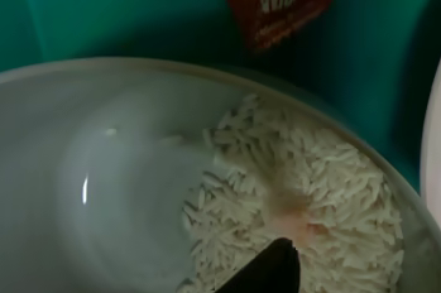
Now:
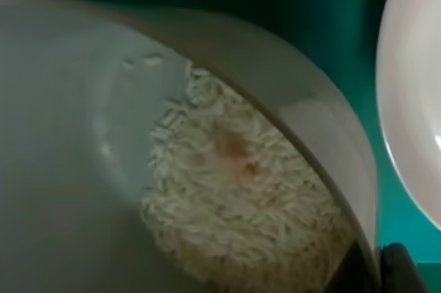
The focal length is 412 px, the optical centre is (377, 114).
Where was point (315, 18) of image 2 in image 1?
[340, 112]
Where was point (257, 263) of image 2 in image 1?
out of view
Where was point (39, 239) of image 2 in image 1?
out of view
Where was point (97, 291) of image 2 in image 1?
out of view
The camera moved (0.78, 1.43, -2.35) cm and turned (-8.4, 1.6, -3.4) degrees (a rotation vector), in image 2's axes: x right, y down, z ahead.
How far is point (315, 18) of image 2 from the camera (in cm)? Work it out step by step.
In image 1: (340, 112)
Lens distortion: small
With the camera's turn undone = (340, 112) rotated by (8.4, -1.6, 3.4) degrees = (330, 48)
Parallax in y = 48 - 18 = 30 px
Pixels from centre = 48 - 114 = -66 px
Depth = (focal length * move down - pixels from centre * move ahead) / parallax = (412 * 1.43 - (-66) * (-2.35)) / 30 = (589.16 - 155.1) / 30 = 434.06 / 30 = 14.5 cm
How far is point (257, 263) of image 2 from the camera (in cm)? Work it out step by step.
In image 1: out of view, so can't triangulate
Depth by eye: about 13.2 cm
